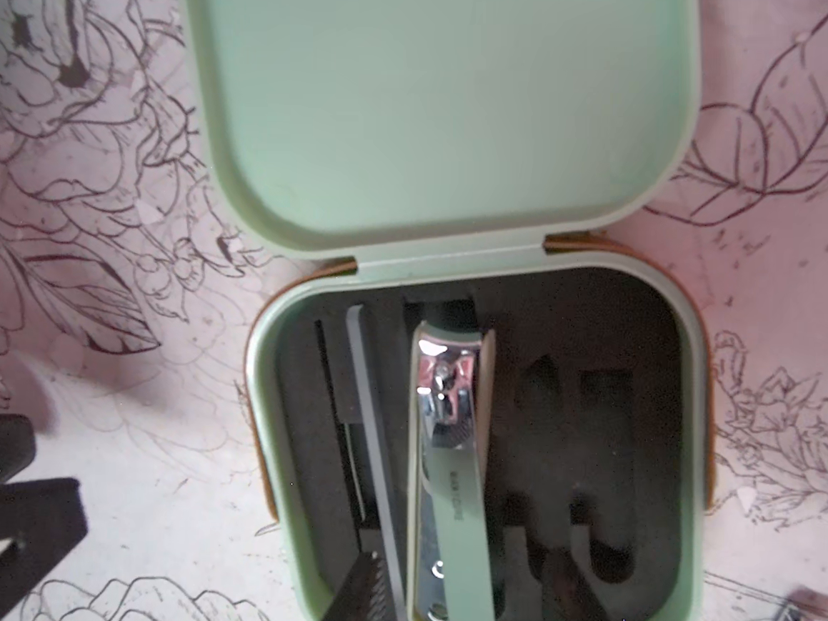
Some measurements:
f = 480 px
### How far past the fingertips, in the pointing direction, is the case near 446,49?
2.1 in.

